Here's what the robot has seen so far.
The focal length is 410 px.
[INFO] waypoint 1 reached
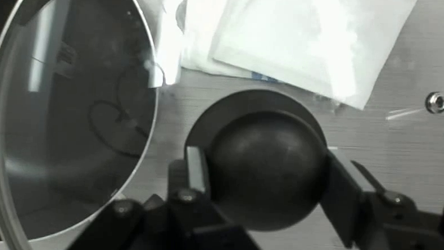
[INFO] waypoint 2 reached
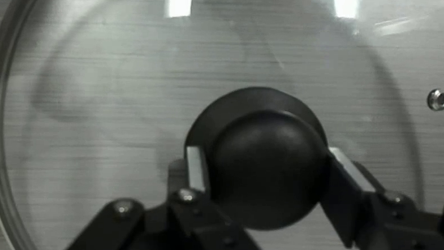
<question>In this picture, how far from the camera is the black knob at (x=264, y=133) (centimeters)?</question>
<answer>Around 15.2 centimeters</answer>
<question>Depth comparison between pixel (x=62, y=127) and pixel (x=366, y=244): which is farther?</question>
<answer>Pixel (x=62, y=127)</answer>
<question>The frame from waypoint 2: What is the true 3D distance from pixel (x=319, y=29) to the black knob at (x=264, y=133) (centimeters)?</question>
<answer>Around 10.5 centimeters</answer>
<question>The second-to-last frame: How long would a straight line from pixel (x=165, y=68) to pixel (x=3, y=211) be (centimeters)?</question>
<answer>Around 22.4 centimeters</answer>
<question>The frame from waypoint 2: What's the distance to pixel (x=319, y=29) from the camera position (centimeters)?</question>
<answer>Around 23.3 centimeters</answer>
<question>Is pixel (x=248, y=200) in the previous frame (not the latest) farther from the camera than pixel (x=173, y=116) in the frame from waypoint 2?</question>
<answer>No</answer>
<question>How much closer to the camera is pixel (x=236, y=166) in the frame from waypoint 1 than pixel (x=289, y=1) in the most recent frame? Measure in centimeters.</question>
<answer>8.3 centimeters</answer>
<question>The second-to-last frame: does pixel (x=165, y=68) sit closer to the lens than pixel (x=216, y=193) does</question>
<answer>No</answer>
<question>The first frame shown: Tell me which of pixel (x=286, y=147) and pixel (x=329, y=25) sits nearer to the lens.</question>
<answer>Pixel (x=286, y=147)</answer>
